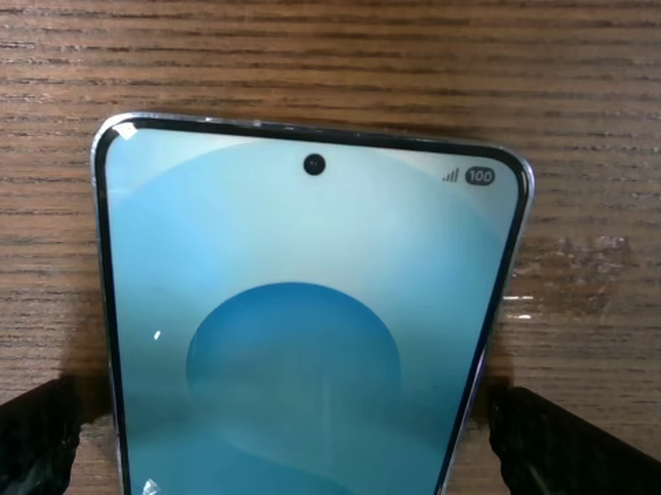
The estimated distance from the phone near (307, 316) to pixel (489, 275) is 33 millimeters.
The camera depth at the phone near (307, 316) is 82 millimeters.
Looking at pixel (285, 46) and pixel (137, 455), the camera sits closer to pixel (285, 46).
From the lens, pixel (482, 248) is about 79 millimeters away.
